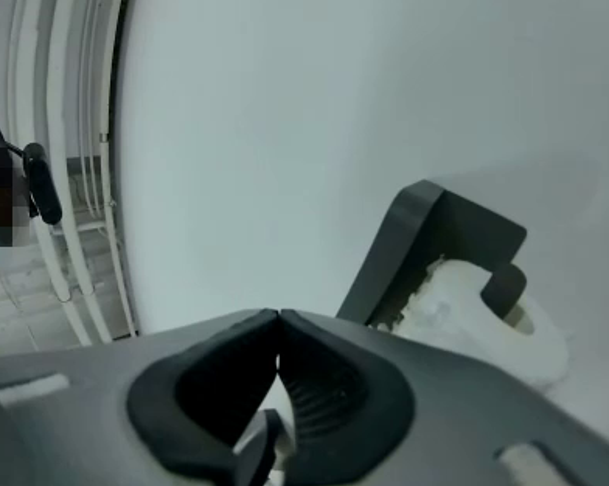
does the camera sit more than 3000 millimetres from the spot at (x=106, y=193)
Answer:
nope
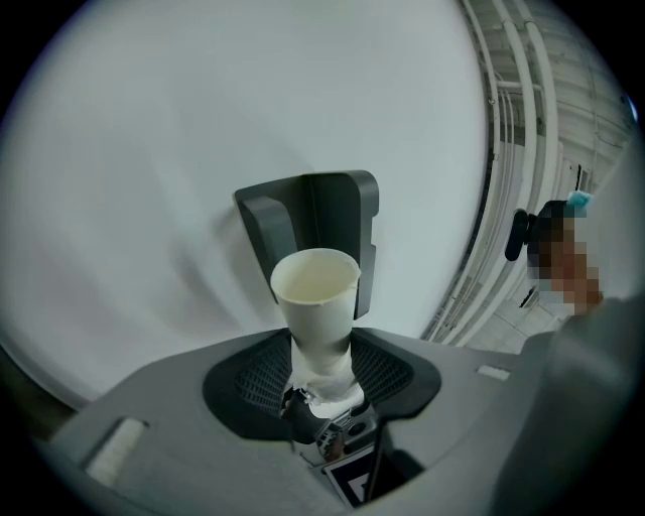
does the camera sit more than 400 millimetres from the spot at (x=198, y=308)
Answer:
nope
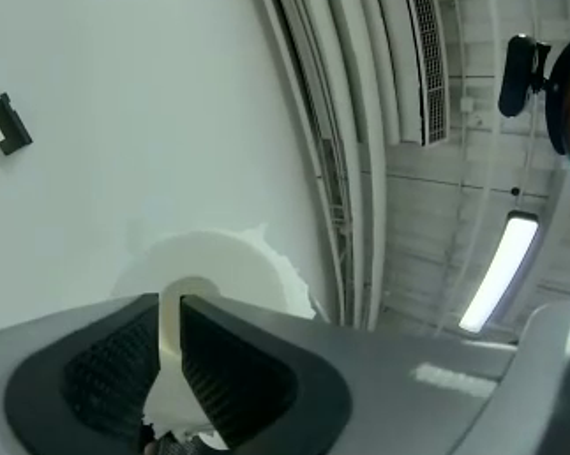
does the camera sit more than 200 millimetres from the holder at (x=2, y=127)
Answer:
yep
